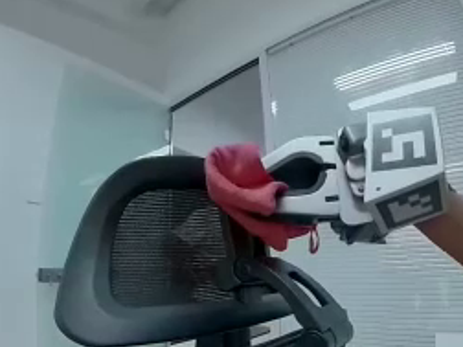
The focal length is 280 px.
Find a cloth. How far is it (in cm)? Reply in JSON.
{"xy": [248, 188], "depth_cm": 25.6}
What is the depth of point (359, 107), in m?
1.166
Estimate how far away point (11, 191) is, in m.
1.358
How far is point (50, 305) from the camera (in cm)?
142.3
